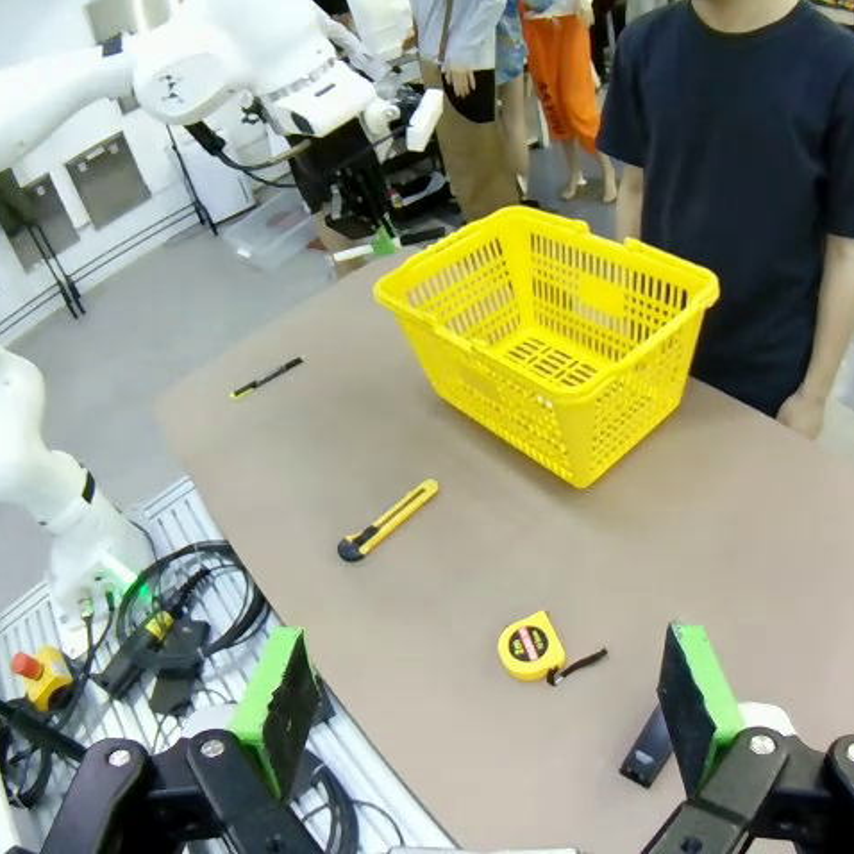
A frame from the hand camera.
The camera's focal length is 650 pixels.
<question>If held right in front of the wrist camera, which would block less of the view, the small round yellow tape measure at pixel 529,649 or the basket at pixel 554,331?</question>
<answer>The small round yellow tape measure.</answer>
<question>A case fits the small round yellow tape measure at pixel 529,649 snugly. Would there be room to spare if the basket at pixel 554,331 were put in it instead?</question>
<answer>No.</answer>
